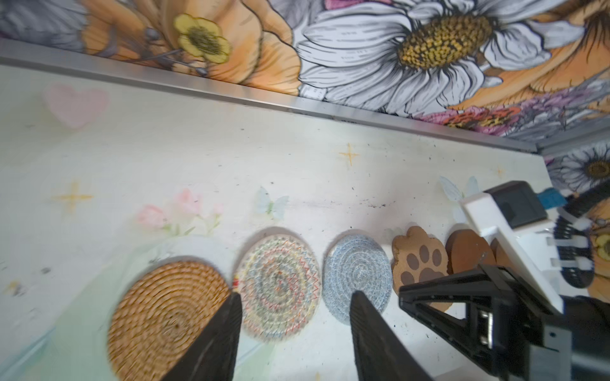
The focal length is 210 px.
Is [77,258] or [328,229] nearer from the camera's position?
[77,258]

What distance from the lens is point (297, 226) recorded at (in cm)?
27.6

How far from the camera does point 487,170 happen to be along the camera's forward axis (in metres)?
0.446

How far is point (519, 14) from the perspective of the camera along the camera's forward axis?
0.774ft

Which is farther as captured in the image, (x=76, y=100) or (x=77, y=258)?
(x=76, y=100)

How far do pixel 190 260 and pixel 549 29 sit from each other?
1.586 ft

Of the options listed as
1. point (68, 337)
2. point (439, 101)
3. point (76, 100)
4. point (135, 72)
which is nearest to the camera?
point (68, 337)

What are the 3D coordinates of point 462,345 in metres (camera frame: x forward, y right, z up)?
(0.184, 0.142, -0.130)

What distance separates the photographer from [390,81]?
1.069 ft

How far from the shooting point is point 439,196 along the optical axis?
38.0cm

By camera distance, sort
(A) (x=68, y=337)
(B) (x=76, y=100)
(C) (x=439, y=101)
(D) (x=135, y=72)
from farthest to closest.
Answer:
(C) (x=439, y=101) > (D) (x=135, y=72) > (B) (x=76, y=100) > (A) (x=68, y=337)

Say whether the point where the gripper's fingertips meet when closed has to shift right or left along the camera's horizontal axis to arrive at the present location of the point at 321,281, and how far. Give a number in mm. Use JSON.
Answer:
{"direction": "right", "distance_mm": 31}

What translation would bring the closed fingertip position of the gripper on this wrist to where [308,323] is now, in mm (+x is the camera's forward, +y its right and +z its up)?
(157, 13, -103)

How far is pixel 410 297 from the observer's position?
21.4 cm

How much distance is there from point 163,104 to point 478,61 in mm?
421

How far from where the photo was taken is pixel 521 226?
17.0 centimetres

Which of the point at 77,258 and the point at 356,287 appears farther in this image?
the point at 356,287

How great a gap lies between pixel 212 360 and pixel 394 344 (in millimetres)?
55

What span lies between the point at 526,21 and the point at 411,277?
321 mm

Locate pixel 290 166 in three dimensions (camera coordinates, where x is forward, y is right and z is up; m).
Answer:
(0.294, -0.010, 0.022)

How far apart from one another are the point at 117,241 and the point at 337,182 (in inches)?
10.34

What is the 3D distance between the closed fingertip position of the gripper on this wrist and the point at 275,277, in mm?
162

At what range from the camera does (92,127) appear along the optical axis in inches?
8.92

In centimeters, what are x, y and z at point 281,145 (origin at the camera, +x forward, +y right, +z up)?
(29.7, -2.2, 4.9)

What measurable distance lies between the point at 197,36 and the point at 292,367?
1.193 feet

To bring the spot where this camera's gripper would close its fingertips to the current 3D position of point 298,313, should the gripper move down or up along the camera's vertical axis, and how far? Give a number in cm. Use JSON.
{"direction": "down", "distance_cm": 8.7}

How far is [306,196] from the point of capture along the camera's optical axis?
29.1 centimetres
